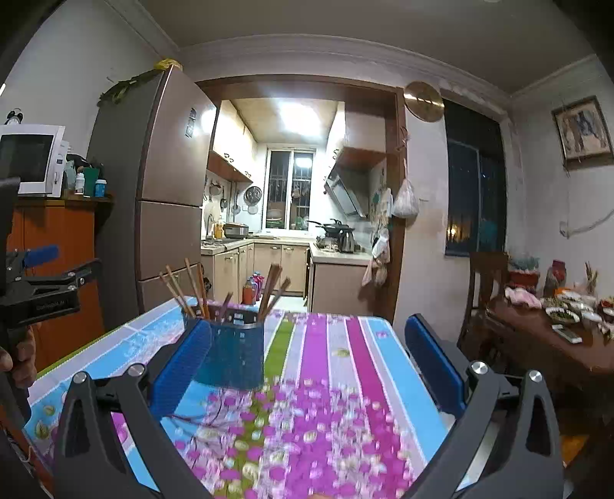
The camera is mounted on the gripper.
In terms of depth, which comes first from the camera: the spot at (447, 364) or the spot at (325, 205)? spot at (447, 364)
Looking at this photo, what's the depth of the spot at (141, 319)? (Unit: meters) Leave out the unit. 0.56
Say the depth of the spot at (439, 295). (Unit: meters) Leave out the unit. 1.55
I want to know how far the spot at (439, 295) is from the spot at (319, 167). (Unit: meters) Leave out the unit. 2.80
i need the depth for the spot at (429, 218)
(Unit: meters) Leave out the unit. 1.48
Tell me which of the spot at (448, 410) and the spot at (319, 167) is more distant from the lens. spot at (319, 167)
